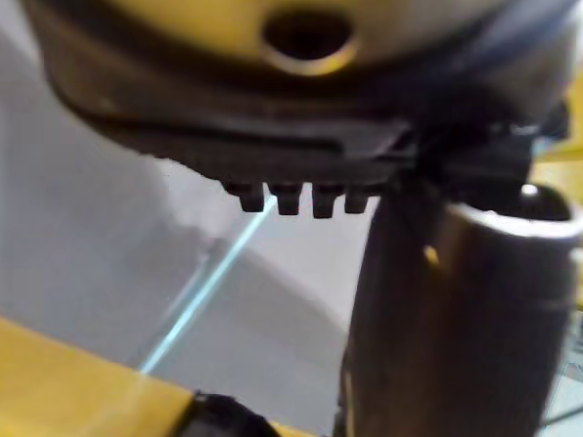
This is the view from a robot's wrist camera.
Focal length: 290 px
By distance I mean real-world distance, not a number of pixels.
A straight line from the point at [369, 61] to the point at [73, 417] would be 0.12 m long.
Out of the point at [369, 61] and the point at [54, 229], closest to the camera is the point at [369, 61].
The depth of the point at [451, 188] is 0.05 m.
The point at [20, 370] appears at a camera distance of 0.08 m.
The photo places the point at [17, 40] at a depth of 0.16 m.
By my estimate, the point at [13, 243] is 0.17 m from the camera.
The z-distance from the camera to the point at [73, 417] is 0.08 m.
